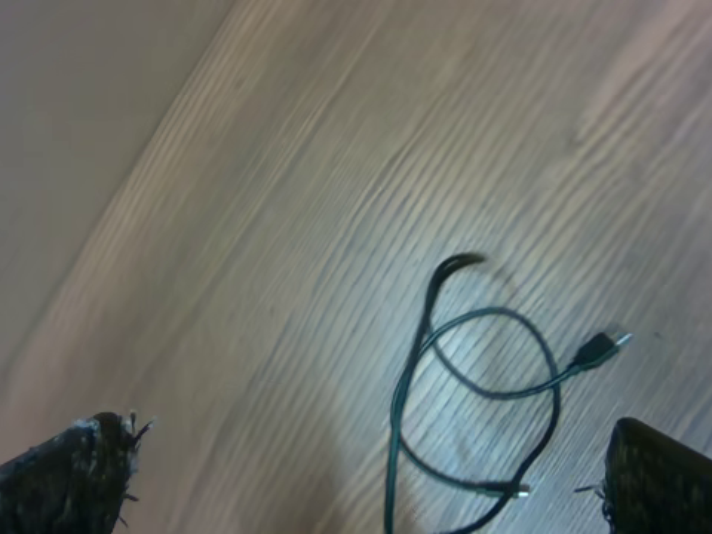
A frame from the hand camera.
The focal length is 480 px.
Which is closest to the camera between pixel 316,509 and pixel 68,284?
pixel 316,509
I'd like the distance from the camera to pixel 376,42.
436 mm
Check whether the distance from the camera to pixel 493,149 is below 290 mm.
no
